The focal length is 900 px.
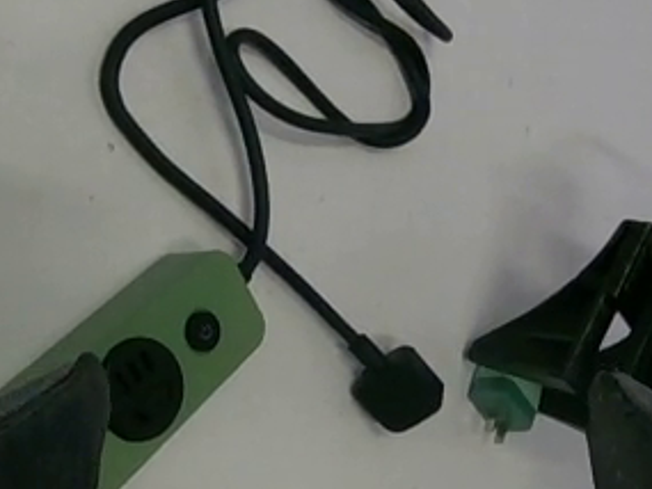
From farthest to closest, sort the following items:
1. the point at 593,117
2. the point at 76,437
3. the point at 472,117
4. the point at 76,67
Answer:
the point at 593,117, the point at 472,117, the point at 76,67, the point at 76,437

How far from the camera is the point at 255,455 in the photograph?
1.293 ft

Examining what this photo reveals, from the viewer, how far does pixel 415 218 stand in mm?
504

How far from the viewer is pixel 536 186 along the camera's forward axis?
61.8cm

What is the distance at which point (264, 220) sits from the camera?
394 mm

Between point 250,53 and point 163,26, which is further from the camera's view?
point 250,53

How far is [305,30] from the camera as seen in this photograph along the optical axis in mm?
451

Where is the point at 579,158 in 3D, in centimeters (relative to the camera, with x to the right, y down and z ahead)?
(19.4, -6.5, 67.5)

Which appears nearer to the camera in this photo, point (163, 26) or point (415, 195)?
point (163, 26)

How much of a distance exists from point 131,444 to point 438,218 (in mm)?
262

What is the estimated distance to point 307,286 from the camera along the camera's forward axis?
41.9cm

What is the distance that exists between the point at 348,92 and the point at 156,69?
124mm

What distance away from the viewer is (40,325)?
325mm

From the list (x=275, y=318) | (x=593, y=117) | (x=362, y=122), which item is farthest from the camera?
(x=593, y=117)

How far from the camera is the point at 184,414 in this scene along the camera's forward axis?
33.2 cm

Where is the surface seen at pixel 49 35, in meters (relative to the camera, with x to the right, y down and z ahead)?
(-0.102, -0.077, 0.341)

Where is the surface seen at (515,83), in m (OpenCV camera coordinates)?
(0.130, -0.110, 0.610)

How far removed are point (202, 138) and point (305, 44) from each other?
0.294 ft

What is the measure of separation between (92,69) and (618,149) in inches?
19.94

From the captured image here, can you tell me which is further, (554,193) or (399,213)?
(554,193)

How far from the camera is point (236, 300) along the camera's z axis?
357 millimetres

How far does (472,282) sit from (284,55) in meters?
0.193

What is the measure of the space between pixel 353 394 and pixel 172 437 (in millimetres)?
112
